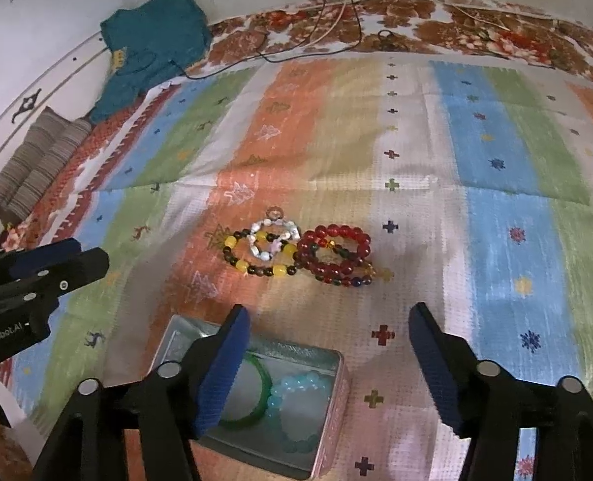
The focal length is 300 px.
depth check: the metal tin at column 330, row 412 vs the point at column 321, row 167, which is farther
The point at column 321, row 167.
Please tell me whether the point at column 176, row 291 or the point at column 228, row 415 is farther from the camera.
The point at column 176, row 291.
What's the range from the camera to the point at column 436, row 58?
50.9 cm.
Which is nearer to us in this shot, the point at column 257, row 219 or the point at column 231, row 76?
The point at column 257, row 219.
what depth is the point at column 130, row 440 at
21.3 cm.
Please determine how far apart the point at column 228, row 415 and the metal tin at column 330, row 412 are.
11.6 cm.
